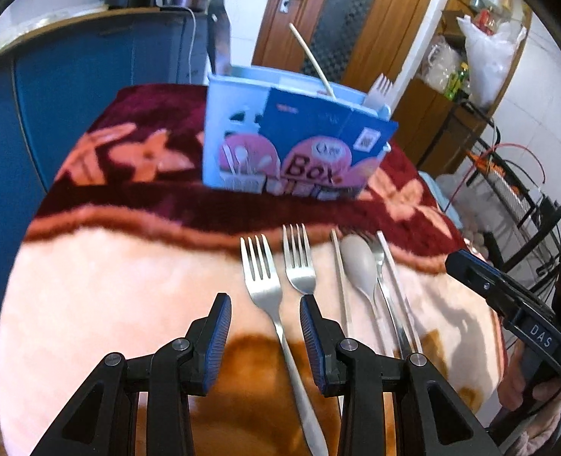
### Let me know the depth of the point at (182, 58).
0.860 m

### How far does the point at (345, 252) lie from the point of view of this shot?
0.195 m

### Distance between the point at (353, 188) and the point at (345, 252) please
0.089 m

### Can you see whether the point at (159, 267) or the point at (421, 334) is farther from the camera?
the point at (421, 334)

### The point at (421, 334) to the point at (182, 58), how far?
1.321 m

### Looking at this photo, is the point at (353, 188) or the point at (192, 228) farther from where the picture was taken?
the point at (353, 188)

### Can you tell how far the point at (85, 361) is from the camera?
0.089 m

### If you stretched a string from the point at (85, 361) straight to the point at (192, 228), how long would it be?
0.132 m

